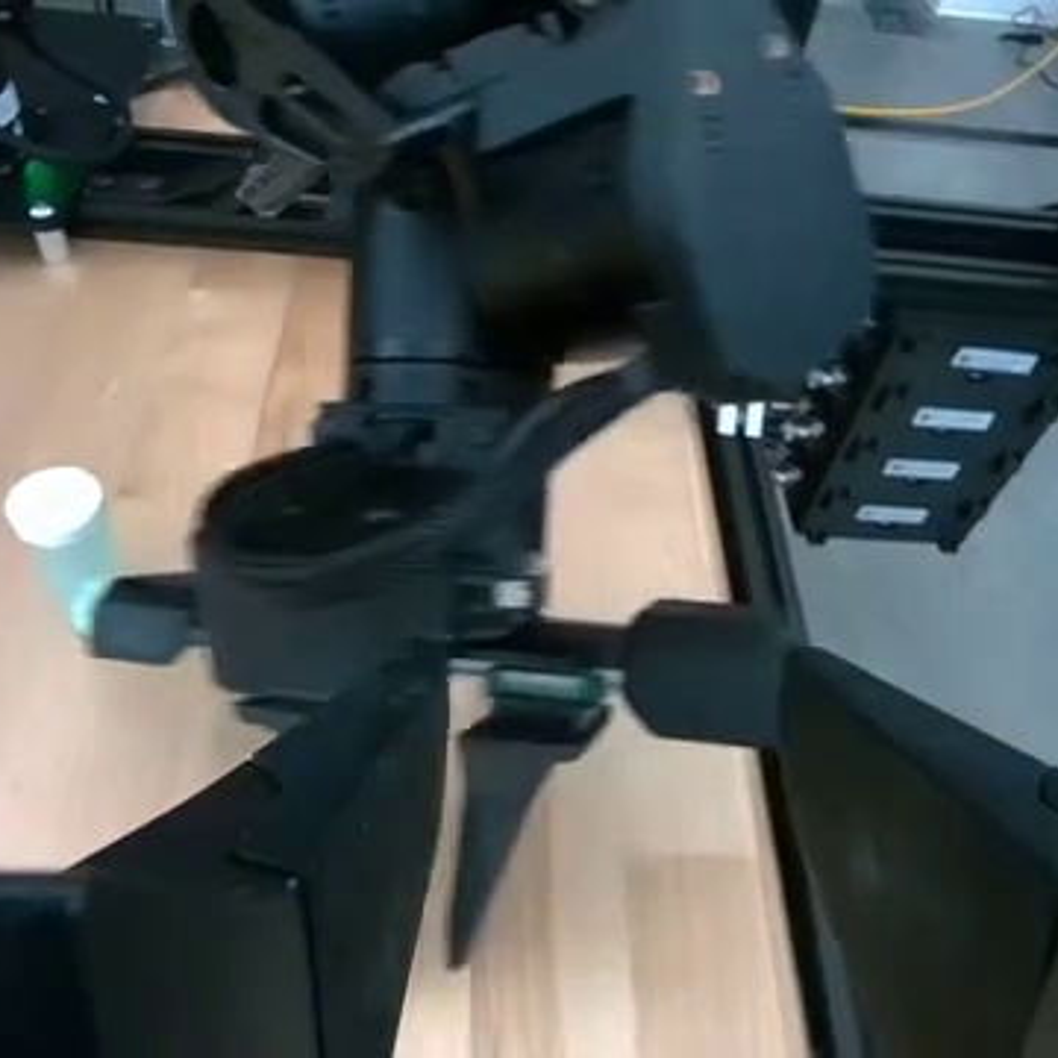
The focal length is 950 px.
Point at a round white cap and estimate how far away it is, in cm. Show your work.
Location: (57, 498)
Opposite edges: (15, 533), (91, 476)
Span in pixels = √((91 - 15)² + (533 - 476)²) = 95 px
True span ≈ 2.7 cm
Depth = focal length · true span / span in pixels = 950 · 2.7 / 95 = 27.0 cm
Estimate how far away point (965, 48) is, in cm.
311.0
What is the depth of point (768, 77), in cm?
17.8
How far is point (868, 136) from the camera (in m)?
2.648
